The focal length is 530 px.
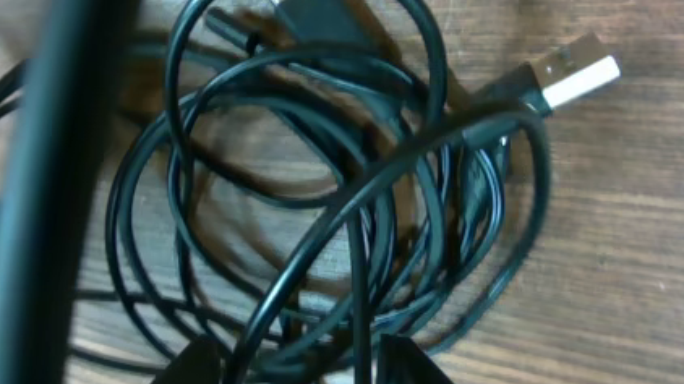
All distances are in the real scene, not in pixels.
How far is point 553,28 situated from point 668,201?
1.72 inches

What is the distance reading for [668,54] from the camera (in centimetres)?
10.5

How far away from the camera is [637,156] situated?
0.11 m

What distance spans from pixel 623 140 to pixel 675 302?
0.127ft

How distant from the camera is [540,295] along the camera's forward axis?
0.13 metres

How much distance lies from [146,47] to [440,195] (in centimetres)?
9.7

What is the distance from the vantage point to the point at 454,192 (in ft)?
0.41

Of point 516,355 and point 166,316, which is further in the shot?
point 166,316

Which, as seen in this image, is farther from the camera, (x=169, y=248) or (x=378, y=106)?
(x=169, y=248)

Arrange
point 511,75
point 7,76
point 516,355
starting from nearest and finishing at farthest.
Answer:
point 511,75
point 516,355
point 7,76

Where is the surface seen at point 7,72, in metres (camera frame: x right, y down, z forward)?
(-0.123, -0.044, 0.182)

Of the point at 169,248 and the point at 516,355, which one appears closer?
the point at 516,355

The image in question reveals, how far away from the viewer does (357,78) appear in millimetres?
124

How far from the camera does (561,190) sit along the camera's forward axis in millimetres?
122

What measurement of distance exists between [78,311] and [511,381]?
0.557ft

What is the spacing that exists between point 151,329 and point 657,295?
16.2 cm

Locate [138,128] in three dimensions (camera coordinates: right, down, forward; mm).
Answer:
(-66, -21, 166)

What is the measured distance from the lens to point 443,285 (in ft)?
0.43

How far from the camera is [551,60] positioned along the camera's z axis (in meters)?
0.11

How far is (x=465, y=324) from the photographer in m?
0.14

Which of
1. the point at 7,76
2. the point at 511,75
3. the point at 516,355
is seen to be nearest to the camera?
the point at 511,75

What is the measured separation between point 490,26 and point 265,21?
57 mm

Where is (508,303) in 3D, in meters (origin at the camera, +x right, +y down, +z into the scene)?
(0.042, 0.028, 0.137)
